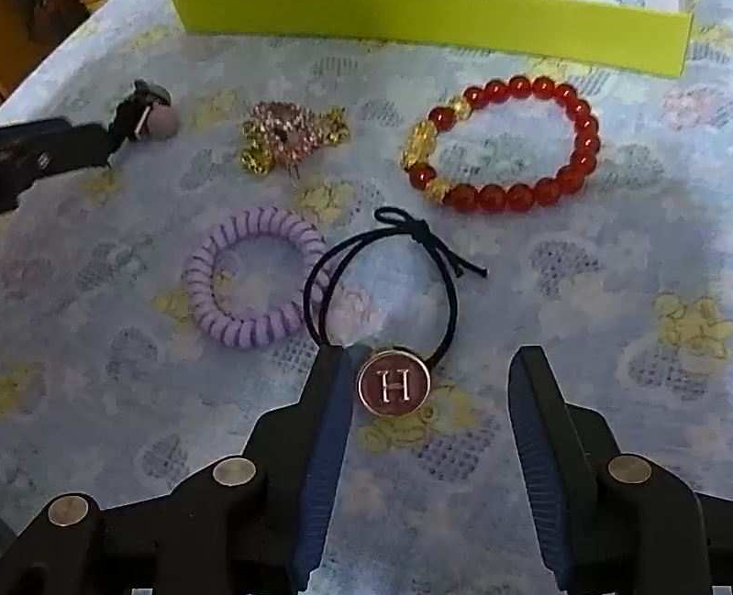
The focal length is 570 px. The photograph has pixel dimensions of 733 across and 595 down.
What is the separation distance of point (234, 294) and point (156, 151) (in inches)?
3.92

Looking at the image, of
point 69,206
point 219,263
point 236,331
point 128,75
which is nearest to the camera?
point 236,331

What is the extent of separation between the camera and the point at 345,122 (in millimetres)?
224

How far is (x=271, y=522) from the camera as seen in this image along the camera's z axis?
0.255 ft

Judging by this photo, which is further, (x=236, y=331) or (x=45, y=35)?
(x=45, y=35)

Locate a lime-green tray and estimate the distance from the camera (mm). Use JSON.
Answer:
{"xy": [431, 22], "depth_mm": 228}

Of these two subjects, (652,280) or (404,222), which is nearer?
(652,280)

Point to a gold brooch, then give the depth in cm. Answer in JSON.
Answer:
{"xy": [291, 137], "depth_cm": 22.3}

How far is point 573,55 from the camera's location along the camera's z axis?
0.212 meters

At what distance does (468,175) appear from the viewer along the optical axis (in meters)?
0.196

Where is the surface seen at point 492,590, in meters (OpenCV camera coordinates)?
(0.029, 0.075, 0.126)

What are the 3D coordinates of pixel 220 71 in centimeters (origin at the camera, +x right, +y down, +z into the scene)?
(-7.7, -11.3, 26.7)

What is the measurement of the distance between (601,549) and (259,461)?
0.053m

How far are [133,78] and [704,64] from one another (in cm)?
29.8

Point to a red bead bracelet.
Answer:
(505, 155)

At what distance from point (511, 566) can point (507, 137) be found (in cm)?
14.9

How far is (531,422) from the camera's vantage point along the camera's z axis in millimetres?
98

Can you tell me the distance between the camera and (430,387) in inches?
6.27

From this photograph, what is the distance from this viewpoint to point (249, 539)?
75mm

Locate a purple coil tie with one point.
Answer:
(254, 277)

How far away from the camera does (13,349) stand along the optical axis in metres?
0.202
